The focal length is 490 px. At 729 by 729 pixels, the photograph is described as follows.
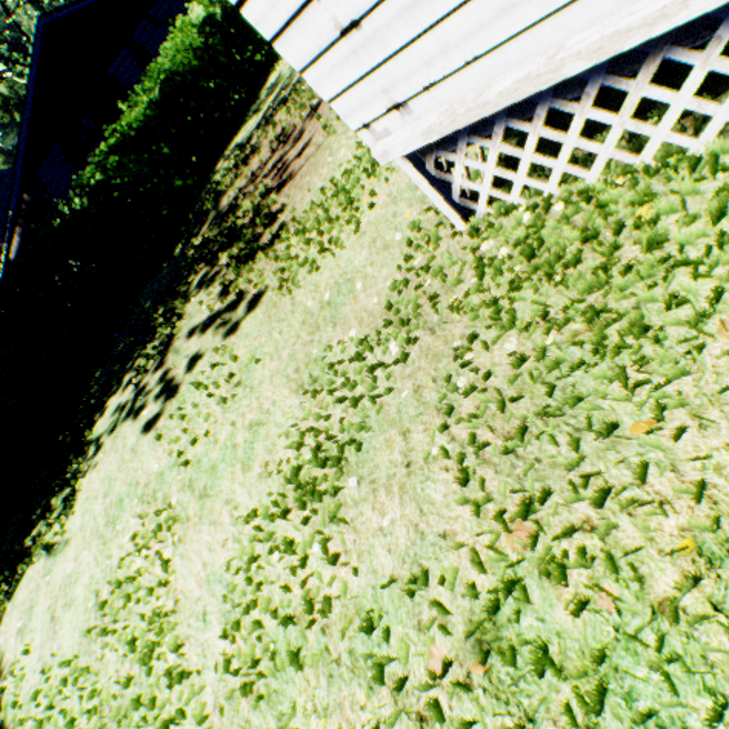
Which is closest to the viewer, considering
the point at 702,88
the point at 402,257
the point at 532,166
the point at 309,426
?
the point at 702,88

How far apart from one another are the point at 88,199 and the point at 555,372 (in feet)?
45.8

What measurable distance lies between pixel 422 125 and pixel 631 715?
310 cm

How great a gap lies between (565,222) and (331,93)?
1706 millimetres

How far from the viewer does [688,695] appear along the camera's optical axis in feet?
4.69

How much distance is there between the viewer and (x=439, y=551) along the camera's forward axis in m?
2.46

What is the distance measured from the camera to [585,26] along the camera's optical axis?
2.24 metres

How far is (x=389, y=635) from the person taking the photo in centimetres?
238

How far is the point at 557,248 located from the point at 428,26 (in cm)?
141

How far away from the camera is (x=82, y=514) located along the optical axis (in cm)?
726

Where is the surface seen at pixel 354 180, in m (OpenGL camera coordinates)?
(-0.10, 2.18, -6.07)

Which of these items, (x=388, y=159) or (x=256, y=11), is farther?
(x=388, y=159)

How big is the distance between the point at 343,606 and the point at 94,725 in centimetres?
310

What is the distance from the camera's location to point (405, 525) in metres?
2.73

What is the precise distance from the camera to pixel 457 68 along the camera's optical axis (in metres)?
2.72

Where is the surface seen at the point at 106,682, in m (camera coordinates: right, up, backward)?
(-2.31, -2.88, -4.44)

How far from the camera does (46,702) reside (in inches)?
195

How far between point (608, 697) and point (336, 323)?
3.76m

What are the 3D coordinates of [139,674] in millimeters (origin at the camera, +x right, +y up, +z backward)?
(-1921, -2669, -4200)

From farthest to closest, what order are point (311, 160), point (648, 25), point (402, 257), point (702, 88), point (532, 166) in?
point (311, 160)
point (402, 257)
point (532, 166)
point (702, 88)
point (648, 25)

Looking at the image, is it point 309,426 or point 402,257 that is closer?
point 309,426

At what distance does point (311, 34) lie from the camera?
2.96 meters

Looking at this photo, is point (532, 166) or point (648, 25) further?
point (532, 166)
